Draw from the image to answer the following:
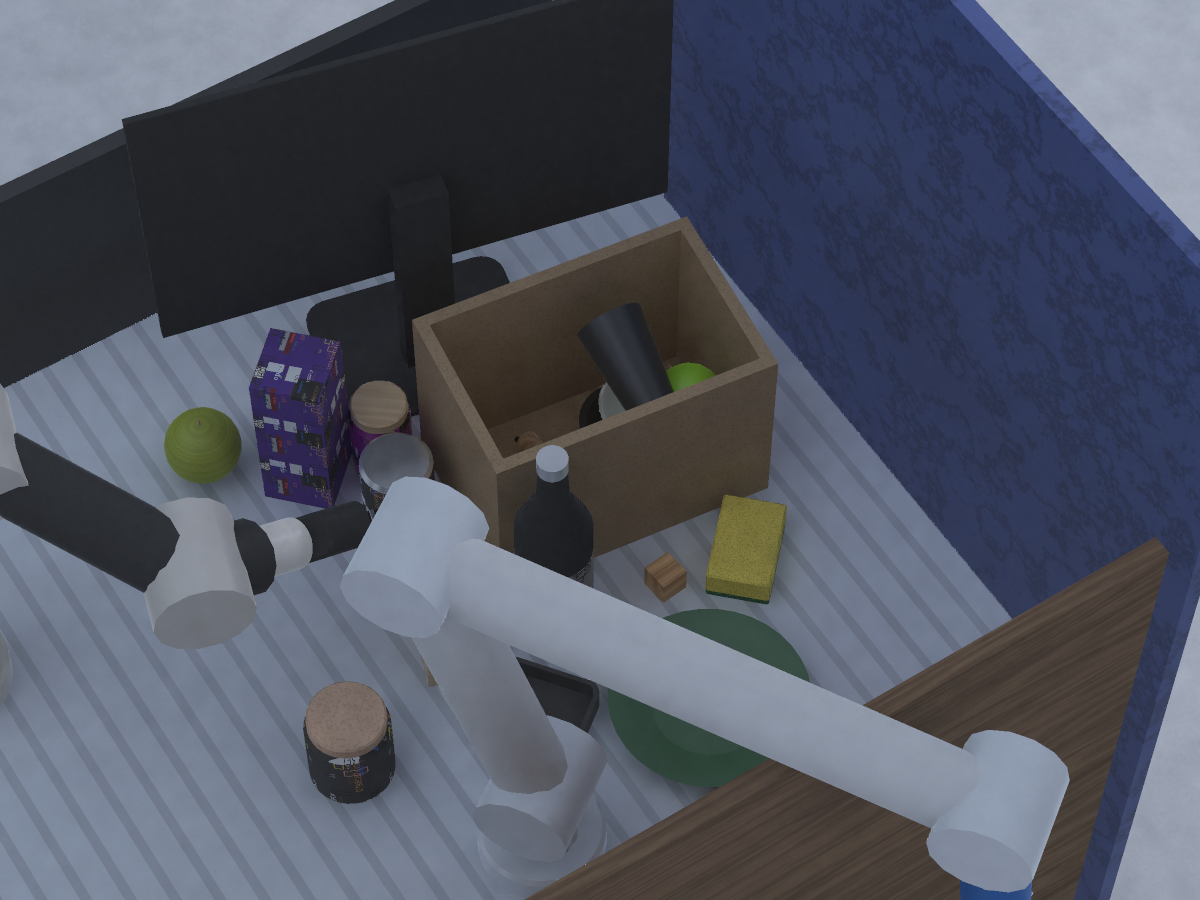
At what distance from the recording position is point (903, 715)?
2.857 meters

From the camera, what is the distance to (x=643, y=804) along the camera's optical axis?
124.29 inches

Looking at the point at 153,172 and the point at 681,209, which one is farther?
the point at 681,209

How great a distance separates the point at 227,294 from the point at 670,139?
2.393 feet

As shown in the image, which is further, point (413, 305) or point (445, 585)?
point (413, 305)

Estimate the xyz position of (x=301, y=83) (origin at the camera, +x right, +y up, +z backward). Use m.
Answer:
(-0.278, 0.341, -3.050)

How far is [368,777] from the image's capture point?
311.6 centimetres

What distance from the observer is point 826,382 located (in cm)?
372.8

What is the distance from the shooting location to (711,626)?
325.3 cm

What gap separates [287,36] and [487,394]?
1676 millimetres

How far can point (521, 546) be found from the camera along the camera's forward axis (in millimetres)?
3101

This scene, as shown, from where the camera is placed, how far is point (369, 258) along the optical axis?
10.831 feet

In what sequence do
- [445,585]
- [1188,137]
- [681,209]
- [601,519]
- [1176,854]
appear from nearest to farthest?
[445,585] → [601,519] → [681,209] → [1176,854] → [1188,137]

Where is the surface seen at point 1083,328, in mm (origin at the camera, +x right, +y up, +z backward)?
(459, 115, -3111)

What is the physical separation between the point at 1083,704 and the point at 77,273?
1176 millimetres

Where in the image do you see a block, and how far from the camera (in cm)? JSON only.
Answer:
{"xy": [665, 577], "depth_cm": 326.5}

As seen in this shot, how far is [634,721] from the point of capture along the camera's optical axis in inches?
125.75

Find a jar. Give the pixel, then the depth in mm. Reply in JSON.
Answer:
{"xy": [349, 742], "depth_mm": 3076}

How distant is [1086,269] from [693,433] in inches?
16.65
